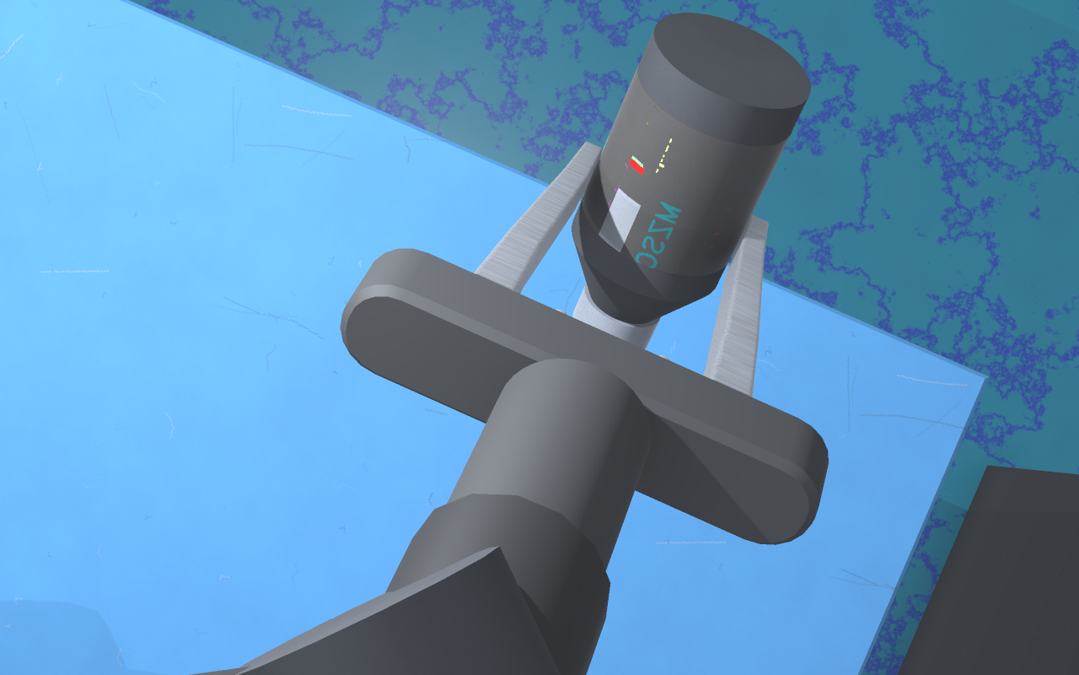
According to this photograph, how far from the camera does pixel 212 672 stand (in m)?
0.464

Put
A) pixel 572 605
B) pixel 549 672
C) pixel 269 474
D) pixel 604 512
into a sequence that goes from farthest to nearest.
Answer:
pixel 269 474 → pixel 604 512 → pixel 572 605 → pixel 549 672

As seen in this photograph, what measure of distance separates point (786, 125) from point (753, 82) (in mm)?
18

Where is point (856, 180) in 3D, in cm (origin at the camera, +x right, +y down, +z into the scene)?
(27.1, -13.4, 172.8)

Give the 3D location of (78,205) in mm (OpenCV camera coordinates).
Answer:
(-226, -65, 990)

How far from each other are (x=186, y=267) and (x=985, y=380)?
394 millimetres

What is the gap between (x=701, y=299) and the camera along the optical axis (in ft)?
3.241

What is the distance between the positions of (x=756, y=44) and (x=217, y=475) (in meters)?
0.409

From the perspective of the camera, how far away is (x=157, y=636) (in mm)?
981

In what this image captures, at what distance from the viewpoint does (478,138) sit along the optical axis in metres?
1.729

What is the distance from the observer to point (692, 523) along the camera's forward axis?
3.227ft

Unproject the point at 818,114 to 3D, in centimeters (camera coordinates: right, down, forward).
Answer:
(23.9, -19.1, 173.0)

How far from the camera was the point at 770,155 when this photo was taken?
676mm

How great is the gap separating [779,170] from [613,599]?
811 millimetres

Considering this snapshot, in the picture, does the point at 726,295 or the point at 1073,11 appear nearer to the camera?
the point at 726,295

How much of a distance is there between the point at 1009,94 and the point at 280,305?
0.932 m

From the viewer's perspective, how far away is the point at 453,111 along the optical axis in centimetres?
173.0

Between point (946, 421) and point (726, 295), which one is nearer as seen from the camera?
point (726, 295)

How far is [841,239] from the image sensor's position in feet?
5.662

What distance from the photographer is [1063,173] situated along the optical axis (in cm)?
172.8

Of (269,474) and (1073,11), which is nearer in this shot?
(269,474)

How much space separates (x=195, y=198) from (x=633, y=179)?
0.368 meters

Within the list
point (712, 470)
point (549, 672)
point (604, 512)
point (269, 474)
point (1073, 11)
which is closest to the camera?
point (549, 672)
